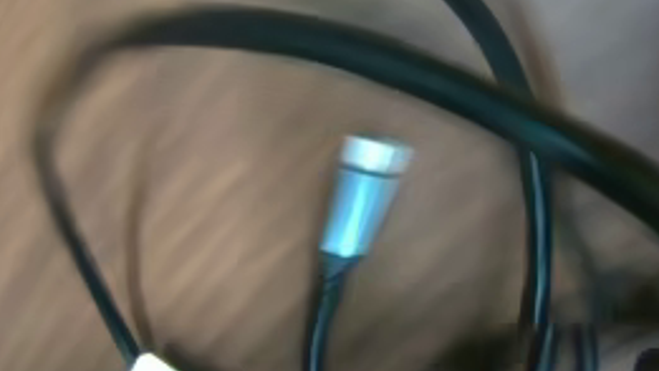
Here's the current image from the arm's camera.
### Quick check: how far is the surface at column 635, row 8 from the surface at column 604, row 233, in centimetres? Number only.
4.6

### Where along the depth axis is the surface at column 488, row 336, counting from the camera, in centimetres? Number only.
19.2

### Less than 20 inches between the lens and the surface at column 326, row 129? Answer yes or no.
Yes.

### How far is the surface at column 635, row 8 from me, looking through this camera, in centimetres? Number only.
16.3

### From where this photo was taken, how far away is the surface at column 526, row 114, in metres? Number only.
0.174

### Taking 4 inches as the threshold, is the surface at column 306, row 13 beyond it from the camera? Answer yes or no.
Yes.

